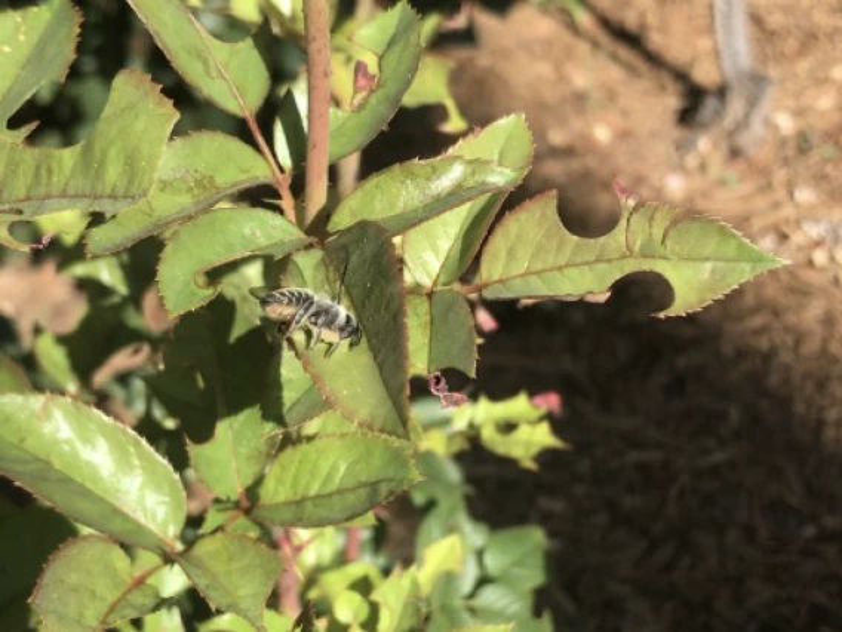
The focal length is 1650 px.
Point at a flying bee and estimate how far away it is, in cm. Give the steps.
Location: (310, 315)
Opposite edges: (251, 291), (362, 337)
Size in pixels = √((362 − 251)² + (337 − 291)²) = 120 px
Actual size ≈ 1.3 cm
Depth = focal length × actual size ÷ size in pixels = 1650 × 1.3 ÷ 120 = 17.9 cm
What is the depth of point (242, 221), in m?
0.193
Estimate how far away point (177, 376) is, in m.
0.238
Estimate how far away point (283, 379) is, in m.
0.199
